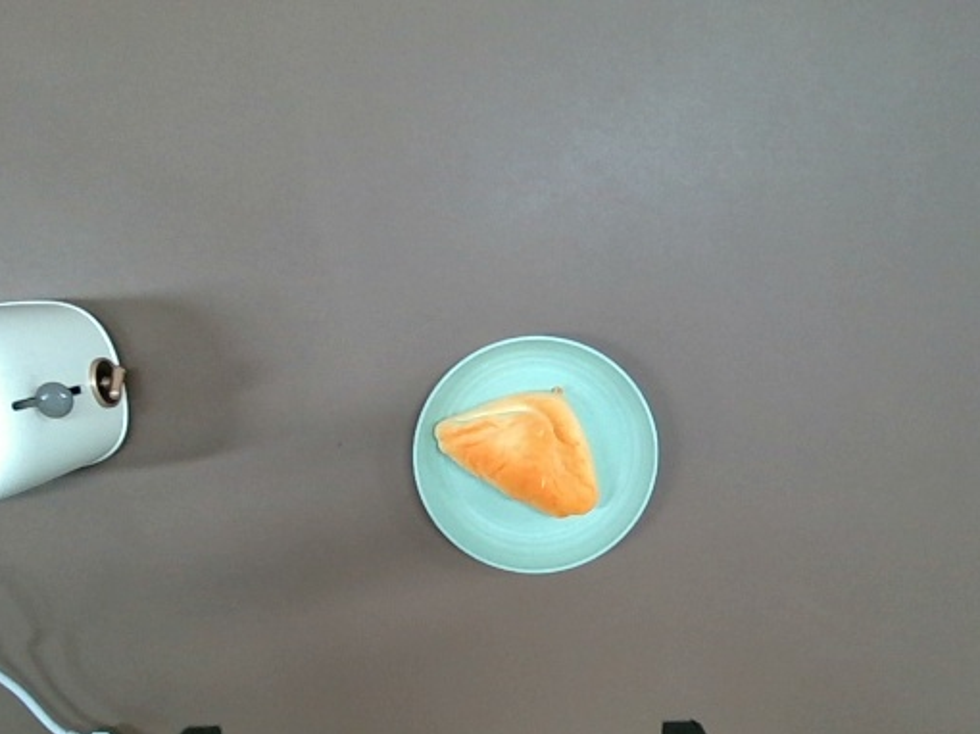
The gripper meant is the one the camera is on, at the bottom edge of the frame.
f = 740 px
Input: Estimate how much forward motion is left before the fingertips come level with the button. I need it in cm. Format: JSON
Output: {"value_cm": 34.0}
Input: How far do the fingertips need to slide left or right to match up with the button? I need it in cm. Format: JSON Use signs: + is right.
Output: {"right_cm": -28.5}
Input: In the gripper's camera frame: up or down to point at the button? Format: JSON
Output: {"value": "up"}
